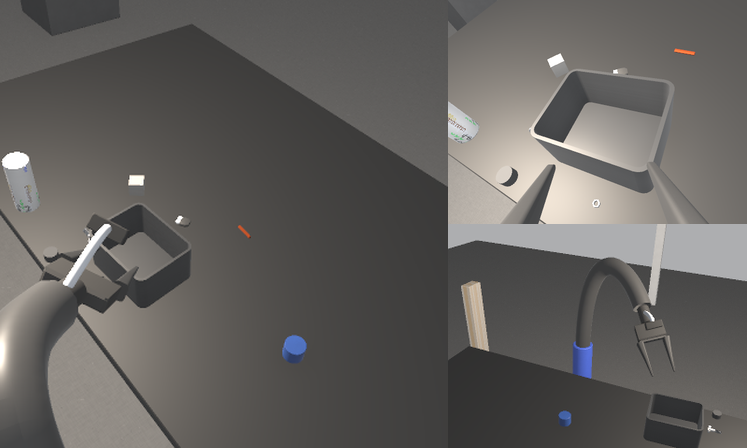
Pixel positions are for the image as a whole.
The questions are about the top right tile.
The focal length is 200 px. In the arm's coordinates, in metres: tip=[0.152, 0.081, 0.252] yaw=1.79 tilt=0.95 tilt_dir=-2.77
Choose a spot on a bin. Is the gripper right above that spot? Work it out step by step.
Bin: pixel (608, 125)
Where the gripper would land if lowered vertically: (626, 206)
Gap right in the image ≈ -0.018 m
Gap up in the image ≈ 0.133 m
Image right, in the arm's axes = (cos(yaw), sin(yaw)) = (cos(1.79), sin(1.79)) = (-0.217, 0.976)
Image up, in the arm's axes = (-sin(yaw), cos(yaw)) = (-0.976, -0.217)
Move = gap right * image right + gap up * image up = -0.018 * (-0.217, 0.976) + 0.133 * (-0.976, -0.217) = (-0.126, -0.046) m
New position = tip + move = (0.152, 0.081) + (-0.126, -0.046) = (0.026, 0.035) m
Distance to move = sqrt((-0.126)^2 + (-0.046)^2) = 0.134 m
Lined up (within 0.02 m)? 0.134 >= 0.02, so no
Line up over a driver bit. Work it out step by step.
Driver bit: pixel (684, 52)
Where the gripper would land if lowered vertically: (626, 206)
Gap right in the image ≈ 0.150 m
Gap up in the image ≈ 0.280 m
Image right, in the arm's axes = (cos(yaw), sin(yaw)) = (cos(1.79), sin(1.79)) = (-0.217, 0.976)
Image up, in the arm's axes = (-sin(yaw), cos(yaw)) = (-0.976, -0.217)
Move = gap right * image right + gap up * image up = 0.150 * (-0.217, 0.976) + 0.280 * (-0.976, -0.217) = (-0.306, 0.086) m
New position = tip + move = (0.152, 0.081) + (-0.306, 0.086) = (-0.154, 0.167) m
Distance to move = sqrt((-0.306)^2 + 0.086^2) = 0.318 m
Already lined up (within 0.02 m)? 0.318 >= 0.02, so no
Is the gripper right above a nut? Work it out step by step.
Nut: pixel (594, 201)
Where the gripper would land if lowered vertically: (626, 206)
Gap right in the image ≈ -0.044 m
Gap up in the image ≈ 0.008 m
Image right, in the arm's axes = (cos(yaw), sin(yaw)) = (cos(1.79), sin(1.79)) = (-0.217, 0.976)
Image up, in the arm's axes = (-sin(yaw), cos(yaw)) = (-0.976, -0.217)
Move = gap right * image right + gap up * image up = -0.044 * (-0.217, 0.976) + 0.008 * (-0.976, -0.217) = (0.002, -0.045) m
New position = tip + move = (0.152, 0.081) + (0.002, -0.045) = (0.154, 0.036) m
Distance to move = sqrt(0.002^2 + (-0.045)^2) = 0.045 m
Lined up (within 0.02 m)? 0.045 >= 0.02, so no
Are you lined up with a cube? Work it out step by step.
Cube: pixel (558, 65)
Where the gripper would land if lowered vertically: (626, 206)
Gap right in the image ≈ -0.121 m
Gap up in the image ≈ 0.294 m
Image right, in the arm's axes = (cos(yaw), sin(yaw)) = (cos(1.79), sin(1.79)) = (-0.217, 0.976)
Image up, in the arm's axes = (-sin(yaw), cos(yaw)) = (-0.976, -0.217)
Move = gap right * image right + gap up * image up = -0.121 * (-0.217, 0.976) + 0.294 * (-0.976, -0.217) = (-0.261, -0.182) m
New position = tip + move = (0.152, 0.081) + (-0.261, -0.182) = (-0.109, -0.101) m
Distance to move = sqrt((-0.261)^2 + (-0.182)^2) = 0.318 m
Lined up (within 0.02 m)? 0.318 >= 0.02, so no
